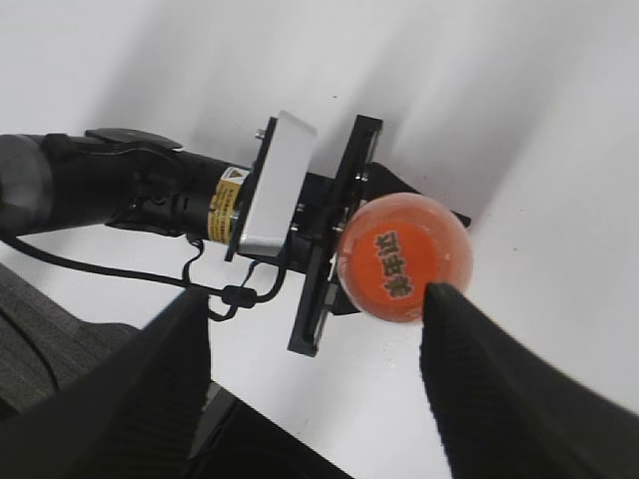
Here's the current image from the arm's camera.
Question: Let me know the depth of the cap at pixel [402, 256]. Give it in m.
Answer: 0.161 metres

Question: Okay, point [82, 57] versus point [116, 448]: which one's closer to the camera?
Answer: point [116, 448]

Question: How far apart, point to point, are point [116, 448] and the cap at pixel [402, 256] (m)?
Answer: 0.110 metres

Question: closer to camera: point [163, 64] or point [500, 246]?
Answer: point [500, 246]

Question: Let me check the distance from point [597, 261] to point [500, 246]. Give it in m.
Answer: 0.068 metres

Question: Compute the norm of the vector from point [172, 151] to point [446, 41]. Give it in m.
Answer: 0.231 metres

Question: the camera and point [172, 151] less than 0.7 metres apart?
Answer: yes

